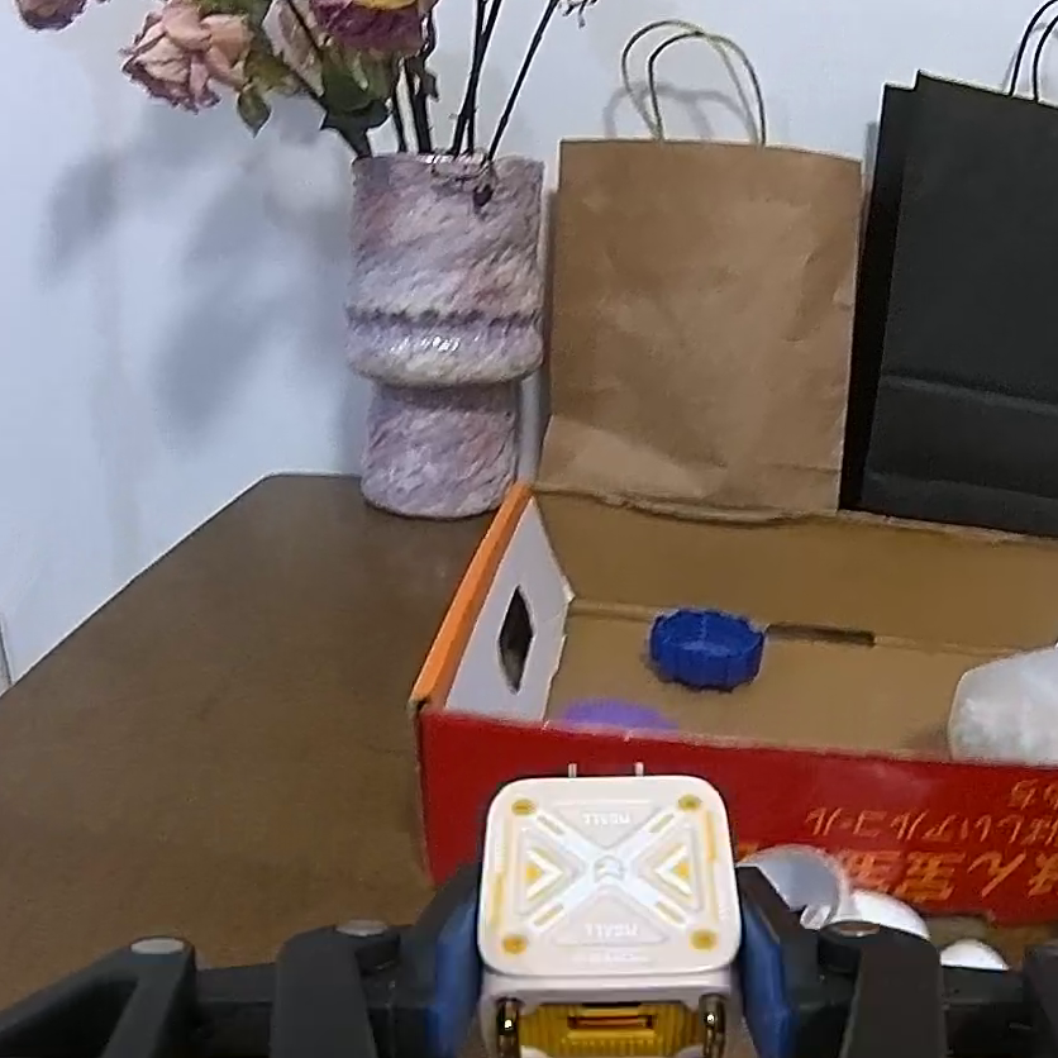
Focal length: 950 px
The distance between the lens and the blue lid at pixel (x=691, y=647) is 42.4 cm.
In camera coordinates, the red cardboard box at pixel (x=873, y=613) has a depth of 48.5 cm.
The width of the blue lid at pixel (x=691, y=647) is 5.2 cm.
